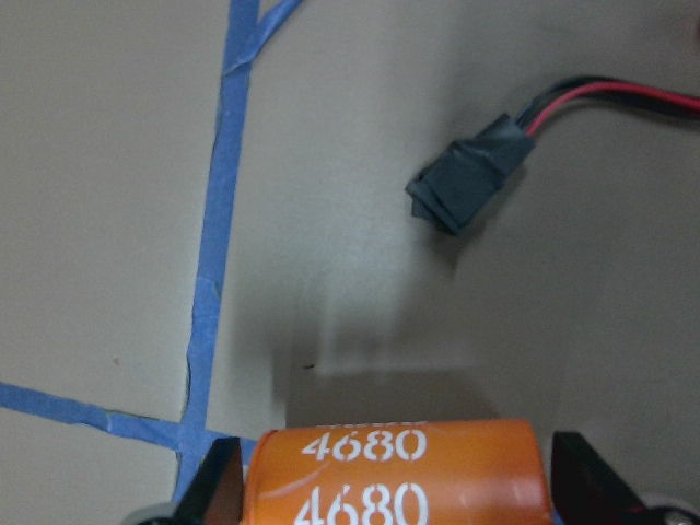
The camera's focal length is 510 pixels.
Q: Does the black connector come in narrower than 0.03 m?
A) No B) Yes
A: B) Yes
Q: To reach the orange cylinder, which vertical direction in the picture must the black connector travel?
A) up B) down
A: B) down
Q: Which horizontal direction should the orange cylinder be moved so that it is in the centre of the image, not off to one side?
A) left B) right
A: A) left
